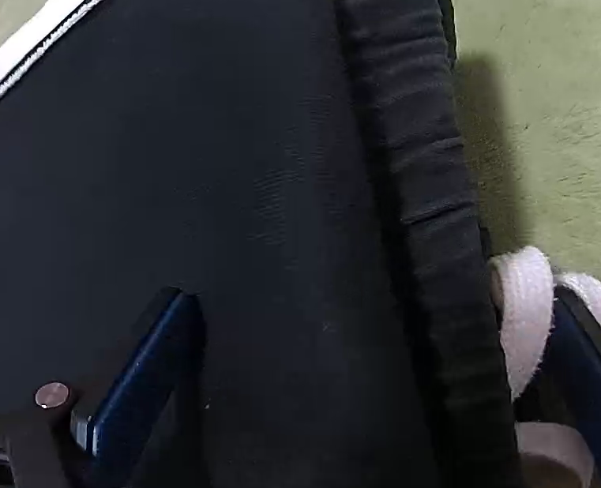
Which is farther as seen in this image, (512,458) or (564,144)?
(564,144)

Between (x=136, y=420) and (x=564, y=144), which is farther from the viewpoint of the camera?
(x=564, y=144)

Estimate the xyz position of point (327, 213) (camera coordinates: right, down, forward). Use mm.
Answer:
(5, -6, 100)

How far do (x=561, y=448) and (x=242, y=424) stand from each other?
0.224 ft

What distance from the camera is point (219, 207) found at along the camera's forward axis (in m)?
0.12

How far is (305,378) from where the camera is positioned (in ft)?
0.30

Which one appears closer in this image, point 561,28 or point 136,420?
point 136,420

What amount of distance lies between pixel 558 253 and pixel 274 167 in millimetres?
73

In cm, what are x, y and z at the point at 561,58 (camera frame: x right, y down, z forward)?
(7.6, -5.3, 12.0)

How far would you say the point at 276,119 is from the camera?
109 millimetres

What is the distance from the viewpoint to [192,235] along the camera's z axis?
12.0cm

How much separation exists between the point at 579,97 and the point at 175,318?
0.390 feet

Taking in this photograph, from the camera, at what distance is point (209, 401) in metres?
0.11

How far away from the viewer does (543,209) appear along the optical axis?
115mm

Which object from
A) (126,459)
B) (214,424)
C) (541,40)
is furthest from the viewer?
(541,40)

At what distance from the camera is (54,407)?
0.247 feet

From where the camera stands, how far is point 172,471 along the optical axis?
107 mm

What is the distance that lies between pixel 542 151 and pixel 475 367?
0.07 meters

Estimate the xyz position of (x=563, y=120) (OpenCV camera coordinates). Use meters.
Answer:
(0.072, -0.032, 0.117)

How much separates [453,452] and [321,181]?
0.06 meters

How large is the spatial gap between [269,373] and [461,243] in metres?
0.05

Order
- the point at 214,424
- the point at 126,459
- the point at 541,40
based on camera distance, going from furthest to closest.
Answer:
the point at 541,40 > the point at 214,424 > the point at 126,459

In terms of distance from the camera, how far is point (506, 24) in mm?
133
